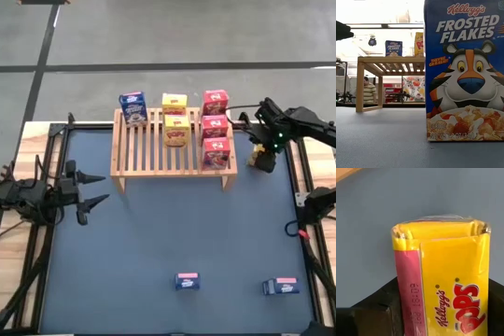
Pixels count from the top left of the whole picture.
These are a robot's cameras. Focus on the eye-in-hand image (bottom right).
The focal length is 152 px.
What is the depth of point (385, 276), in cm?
20.2
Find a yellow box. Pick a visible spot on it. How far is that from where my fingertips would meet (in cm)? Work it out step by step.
Where the fingertips would meet: at (442, 276), depth ≈ 10.9 cm
Yellow box: at (442, 280), depth ≈ 6.4 cm
Ahead = object depth - fingertip depth = 6.4 - 10.9 = -4.5 cm
Right of the fingertips ≈ -0.4 cm
Down from the fingertips ≈ -0.6 cm
Straight-line distance = √(ahead² + right² + down²) = √((-4.5)² + (-0.4)² + (-0.6)²) = 4.6 cm
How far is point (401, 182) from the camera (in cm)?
17.7
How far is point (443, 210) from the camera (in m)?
0.188
